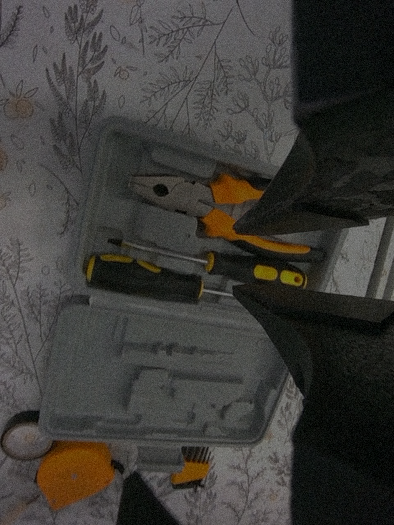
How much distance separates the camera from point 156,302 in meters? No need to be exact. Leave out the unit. 0.24
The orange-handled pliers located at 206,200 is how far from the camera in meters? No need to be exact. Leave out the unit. 0.23
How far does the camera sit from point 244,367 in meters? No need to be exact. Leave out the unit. 0.30
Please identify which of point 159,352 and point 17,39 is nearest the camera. point 17,39
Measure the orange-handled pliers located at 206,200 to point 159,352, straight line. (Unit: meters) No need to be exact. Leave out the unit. 0.13
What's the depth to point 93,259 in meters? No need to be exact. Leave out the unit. 0.22
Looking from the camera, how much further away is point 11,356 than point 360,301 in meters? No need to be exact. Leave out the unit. 0.15
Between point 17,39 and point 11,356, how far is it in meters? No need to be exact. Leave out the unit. 0.22
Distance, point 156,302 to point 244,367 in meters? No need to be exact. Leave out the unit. 0.11
